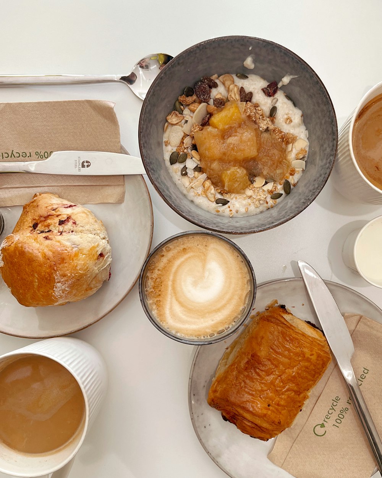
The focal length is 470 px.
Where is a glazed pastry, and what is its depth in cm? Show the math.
Location: (269, 372)
Edges: (235, 424), (303, 321)
Span in pixels = √((303 − 235)² + (424 − 321)²) = 123 px
True span ≈ 10.6 cm
Depth = focal length × true span ÷ span in pixels = 470 × 10.6 ÷ 123 = 40.5 cm
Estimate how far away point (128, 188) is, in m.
0.428
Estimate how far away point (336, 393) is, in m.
0.433
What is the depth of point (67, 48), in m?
0.445
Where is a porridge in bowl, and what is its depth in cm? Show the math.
Location: (235, 144)
Edges: (167, 115), (301, 172)
Span in pixels = √((301 − 167)² + (172 − 115)²) = 146 px
True span ≈ 12.2 cm
Depth = focal length × true span ÷ span in pixels = 470 × 12.2 ÷ 146 = 39.3 cm
